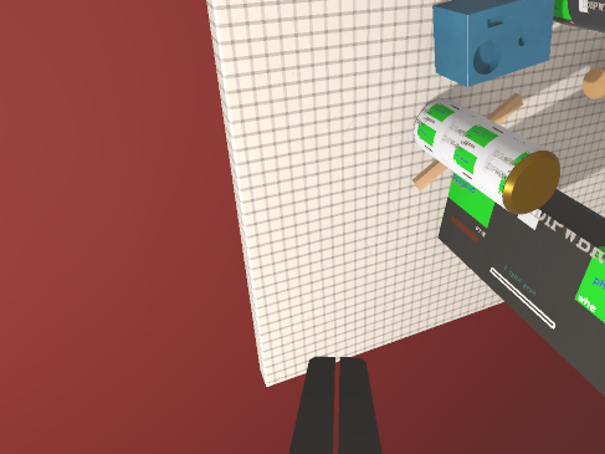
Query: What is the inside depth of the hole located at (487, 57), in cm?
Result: 1
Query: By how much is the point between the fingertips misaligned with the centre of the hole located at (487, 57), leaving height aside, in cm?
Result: 24
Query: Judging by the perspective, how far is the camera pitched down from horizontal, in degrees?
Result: 52
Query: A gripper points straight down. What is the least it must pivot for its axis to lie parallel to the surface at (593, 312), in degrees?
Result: 0
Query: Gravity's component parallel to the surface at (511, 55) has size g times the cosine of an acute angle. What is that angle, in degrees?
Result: 90
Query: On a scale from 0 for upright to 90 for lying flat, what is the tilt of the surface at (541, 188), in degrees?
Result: 90
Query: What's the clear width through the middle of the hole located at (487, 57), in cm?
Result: 3
